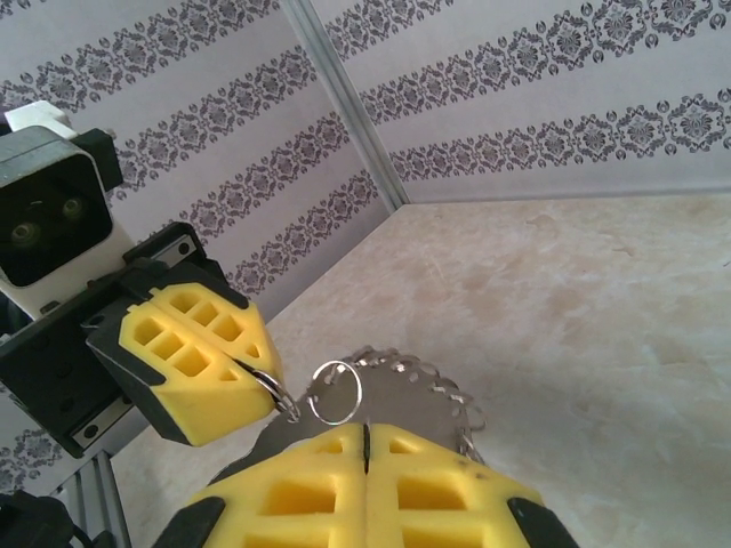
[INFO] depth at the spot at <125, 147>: 27 inches
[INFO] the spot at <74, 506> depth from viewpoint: 25 inches
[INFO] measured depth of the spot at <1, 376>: 6 inches
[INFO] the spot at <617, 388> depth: 15 inches
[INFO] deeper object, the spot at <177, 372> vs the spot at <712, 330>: The spot at <712, 330>
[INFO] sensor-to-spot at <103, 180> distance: 7 inches
